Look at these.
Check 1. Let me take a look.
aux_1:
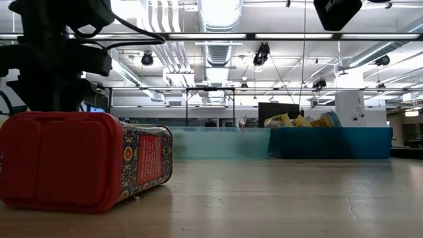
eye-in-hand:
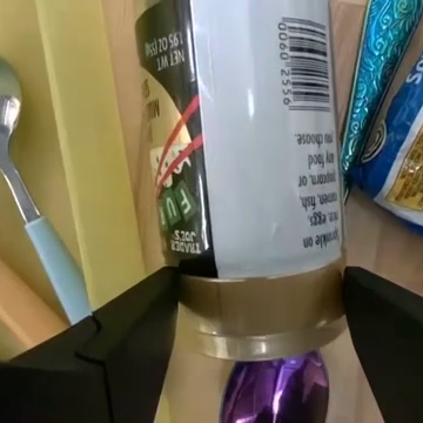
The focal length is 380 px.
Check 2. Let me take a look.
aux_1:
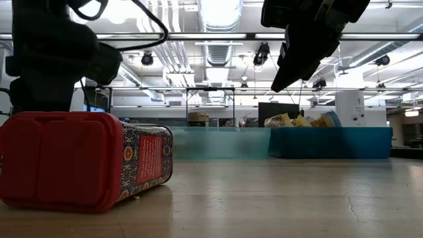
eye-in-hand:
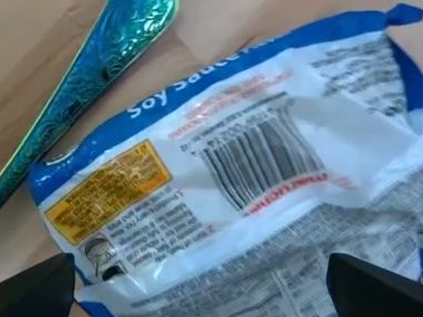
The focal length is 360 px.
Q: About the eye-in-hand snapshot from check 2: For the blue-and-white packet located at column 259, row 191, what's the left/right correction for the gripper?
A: right 1.5 centimeters
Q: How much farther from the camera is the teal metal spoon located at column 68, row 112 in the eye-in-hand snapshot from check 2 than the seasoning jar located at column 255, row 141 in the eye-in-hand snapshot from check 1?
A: 2.5 centimeters
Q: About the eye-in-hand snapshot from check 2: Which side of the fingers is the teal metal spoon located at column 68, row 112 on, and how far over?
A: left 4.4 centimeters
